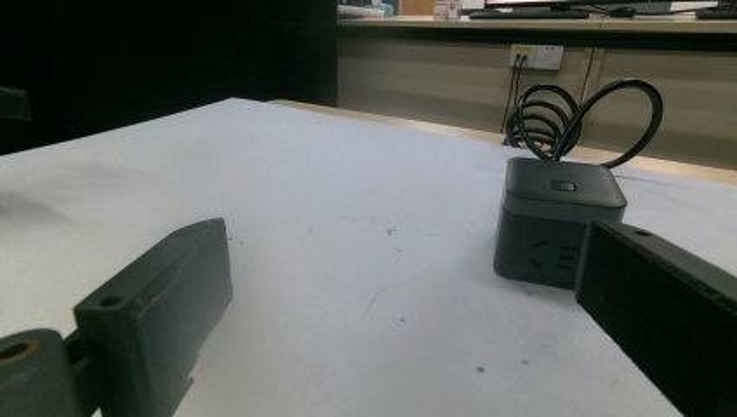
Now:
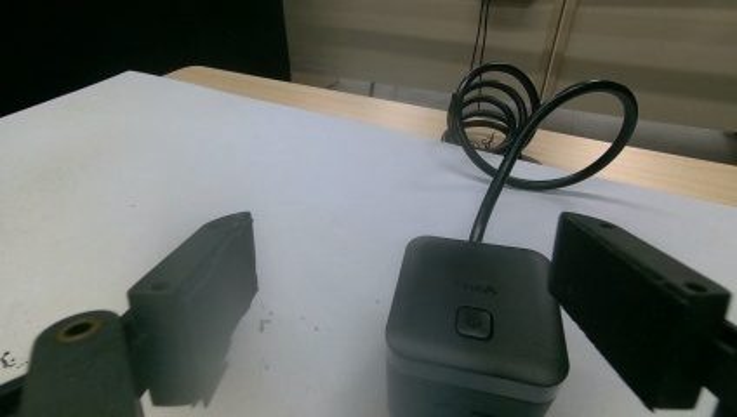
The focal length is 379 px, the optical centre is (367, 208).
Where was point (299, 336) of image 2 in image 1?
[419, 236]
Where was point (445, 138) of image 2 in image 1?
[506, 142]
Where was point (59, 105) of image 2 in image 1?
[186, 116]
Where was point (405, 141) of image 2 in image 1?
[472, 143]
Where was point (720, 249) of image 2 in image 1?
[735, 206]
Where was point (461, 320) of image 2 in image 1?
[554, 184]
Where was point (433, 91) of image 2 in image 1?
hidden
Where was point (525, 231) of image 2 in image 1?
hidden
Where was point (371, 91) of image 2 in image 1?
hidden
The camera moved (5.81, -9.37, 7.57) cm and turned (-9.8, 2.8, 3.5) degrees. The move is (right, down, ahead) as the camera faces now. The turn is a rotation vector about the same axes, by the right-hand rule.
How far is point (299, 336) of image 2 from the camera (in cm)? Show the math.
In image 1: (419, 236)
Lens distortion: small
Without the rotation = (419, 236) rotated by (9.8, -2.8, -3.5) degrees = (400, 168)
Shift in y = 168 - 336 = -168 px
Pixels from centre = 168 - 208 = -40 px
Depth = (focal length × move down - pixels from centre × move ahead) / shift = (379 × (-9.37) - (-40) × 7.57) / (-168) = (-3551.23 - (-302.8)) / (-168) = -3248.43 / (-168) = 19.3 cm
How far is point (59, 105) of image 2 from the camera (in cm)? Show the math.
In image 1: (186, 116)
Lens distortion: small
Without the rotation = (186, 116) rotated by (9.8, -2.8, -3.5) degrees = (144, 53)
Shift in x = 144 - 59 = 85 px
Pixels from centre = 144 - 367 = -223 px
Depth = (focal length × move right - pixels from centre × move ahead) / shift = (379 × 5.81 - (-223) × 7.57) / 85 = (2201.99 - (-1688.11)) / 85 = 3890.1 / 85 = 45.8 cm
